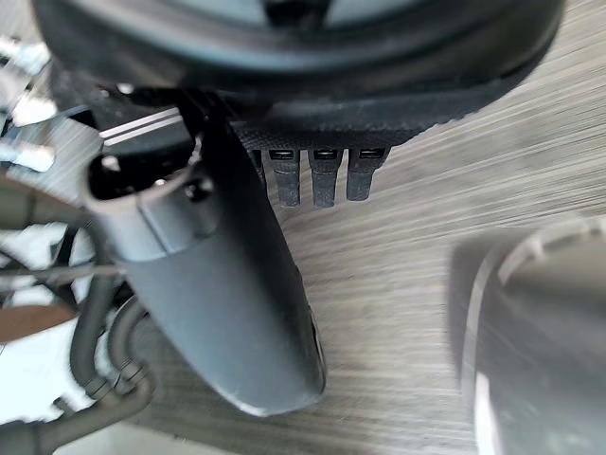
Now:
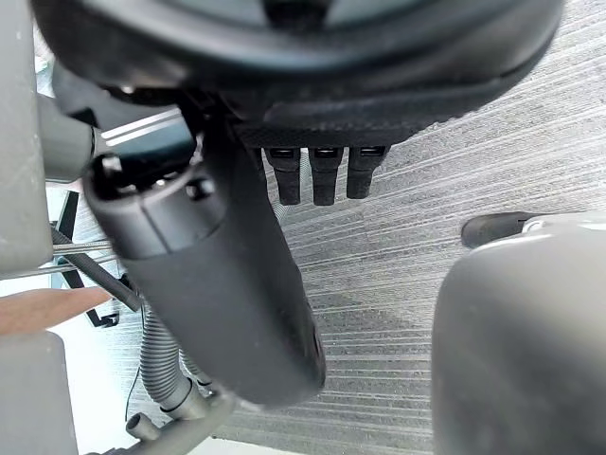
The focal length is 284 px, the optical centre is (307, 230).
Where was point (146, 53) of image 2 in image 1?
on the gripper
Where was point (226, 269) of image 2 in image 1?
on the gripper
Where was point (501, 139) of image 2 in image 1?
[392, 191]
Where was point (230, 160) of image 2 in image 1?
on the gripper
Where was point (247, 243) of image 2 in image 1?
on the gripper
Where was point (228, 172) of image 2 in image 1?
on the gripper
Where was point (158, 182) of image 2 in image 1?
on the gripper
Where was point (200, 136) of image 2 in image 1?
on the gripper
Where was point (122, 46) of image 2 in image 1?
on the gripper
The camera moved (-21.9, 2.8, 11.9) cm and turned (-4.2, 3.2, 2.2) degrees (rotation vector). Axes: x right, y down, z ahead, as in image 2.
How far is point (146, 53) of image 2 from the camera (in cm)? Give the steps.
Match in image 1: it moves with the camera, so can't triangulate
Depth by eye ≈ 4.3 cm
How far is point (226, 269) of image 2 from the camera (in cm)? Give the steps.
Match in image 1: it moves with the camera, so can't triangulate
Depth by eye ≈ 6.3 cm
